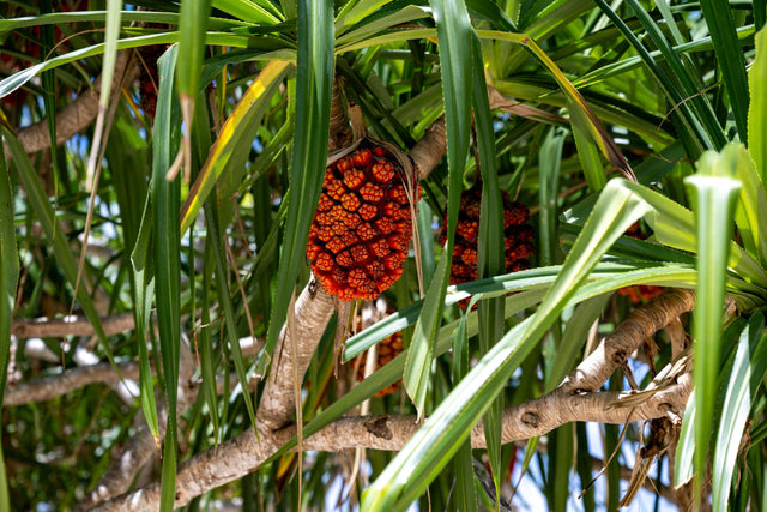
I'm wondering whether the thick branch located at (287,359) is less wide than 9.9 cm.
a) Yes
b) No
a
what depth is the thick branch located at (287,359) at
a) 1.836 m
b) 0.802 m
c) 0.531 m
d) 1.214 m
a
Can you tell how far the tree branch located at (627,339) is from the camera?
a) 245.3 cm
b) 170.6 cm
b
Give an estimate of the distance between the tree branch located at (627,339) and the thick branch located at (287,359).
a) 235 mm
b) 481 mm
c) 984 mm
b
